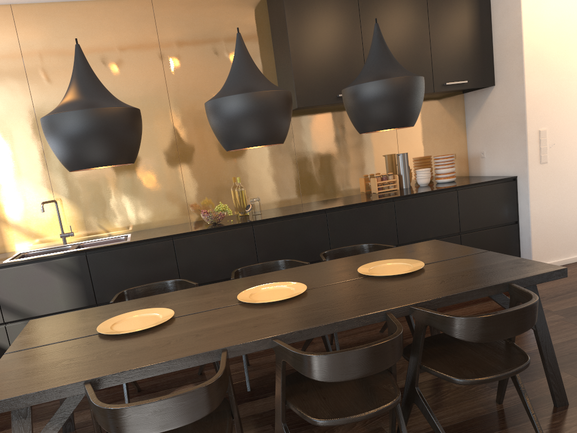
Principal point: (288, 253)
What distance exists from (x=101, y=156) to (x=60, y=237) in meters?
2.48

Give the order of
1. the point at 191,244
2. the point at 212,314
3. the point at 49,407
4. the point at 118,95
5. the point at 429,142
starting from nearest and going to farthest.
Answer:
the point at 212,314 < the point at 49,407 < the point at 191,244 < the point at 118,95 < the point at 429,142

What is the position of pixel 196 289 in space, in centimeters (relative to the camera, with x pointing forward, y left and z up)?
(285, 53, -20)

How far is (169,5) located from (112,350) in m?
3.32

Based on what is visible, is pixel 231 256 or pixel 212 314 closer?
pixel 212 314

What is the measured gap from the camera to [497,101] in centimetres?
466

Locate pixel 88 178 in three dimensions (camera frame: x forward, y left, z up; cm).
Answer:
(422, 169, 64)

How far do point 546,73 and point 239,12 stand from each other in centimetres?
274

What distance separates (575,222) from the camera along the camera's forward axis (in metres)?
4.69

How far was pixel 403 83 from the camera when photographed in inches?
91.7

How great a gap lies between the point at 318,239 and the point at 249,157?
3.52 ft

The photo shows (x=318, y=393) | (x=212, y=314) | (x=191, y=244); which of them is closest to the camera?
(x=318, y=393)

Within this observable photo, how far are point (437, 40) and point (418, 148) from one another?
104 cm

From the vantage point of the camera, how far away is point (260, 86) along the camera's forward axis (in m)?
2.19

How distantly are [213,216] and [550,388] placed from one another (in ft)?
8.65

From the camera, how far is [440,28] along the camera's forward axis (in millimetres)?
4413

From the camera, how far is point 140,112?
2.18 m

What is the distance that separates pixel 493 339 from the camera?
1.90m

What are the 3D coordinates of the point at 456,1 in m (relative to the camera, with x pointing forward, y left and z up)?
(4.42, -1.49, 2.24)

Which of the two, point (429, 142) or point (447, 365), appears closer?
point (447, 365)

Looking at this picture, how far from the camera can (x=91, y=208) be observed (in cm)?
426

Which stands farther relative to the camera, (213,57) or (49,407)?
(213,57)

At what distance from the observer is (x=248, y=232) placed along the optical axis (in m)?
3.96
